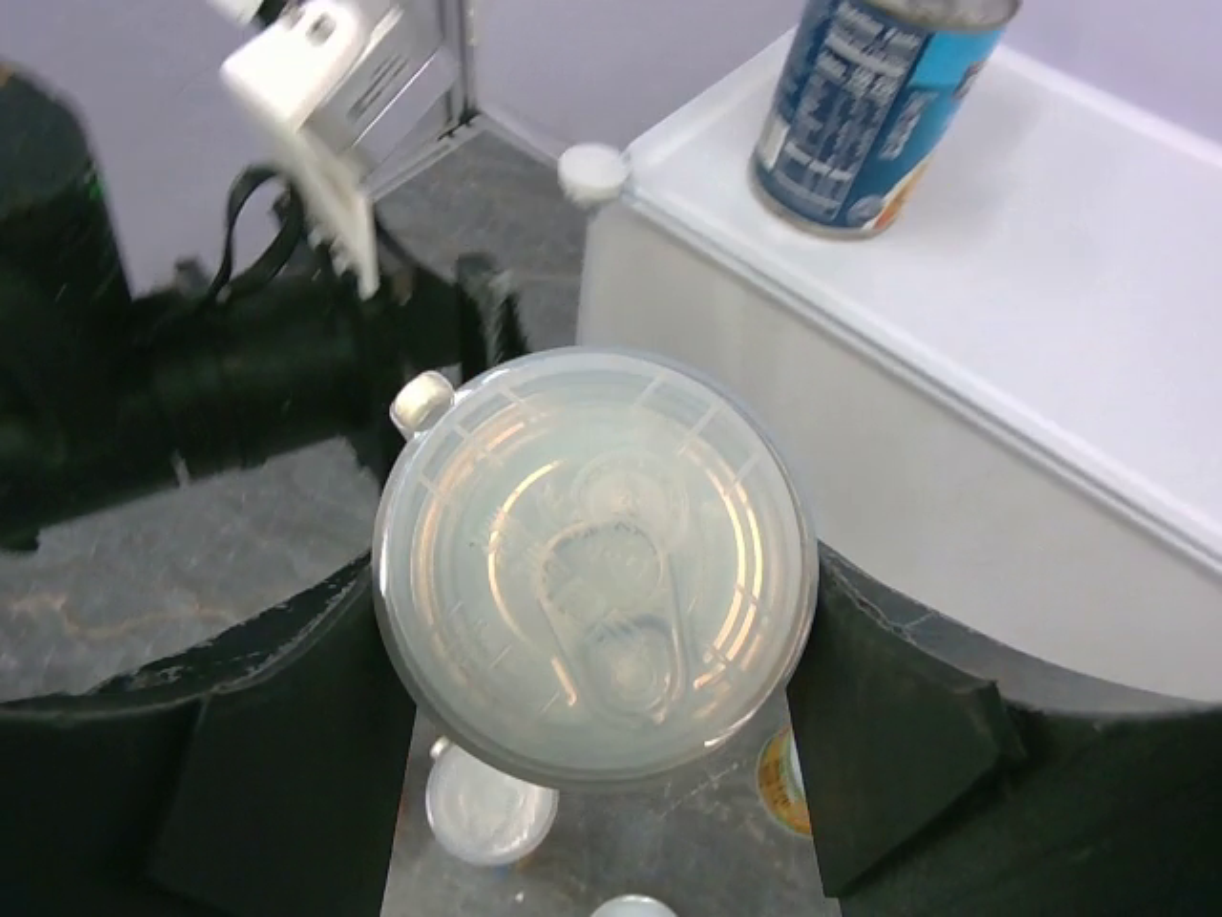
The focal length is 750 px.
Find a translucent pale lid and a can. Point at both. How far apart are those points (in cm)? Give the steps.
Translucent pale lid: pixel (596, 545), depth ≈ 10.9 cm
Can: pixel (881, 71), depth ≈ 30.7 cm
Difference across the image ≈ 20.8 cm
Depth difference = 30.7 - 10.9 = 19.8 cm
Straight-line distance = sqrt(difference across the image^2 + depth difference^2) = sqrt(20.8^2 + 19.8^2) = 28.7 cm
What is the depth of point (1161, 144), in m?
0.45
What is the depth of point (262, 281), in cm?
21.9
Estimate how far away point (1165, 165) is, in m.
0.44
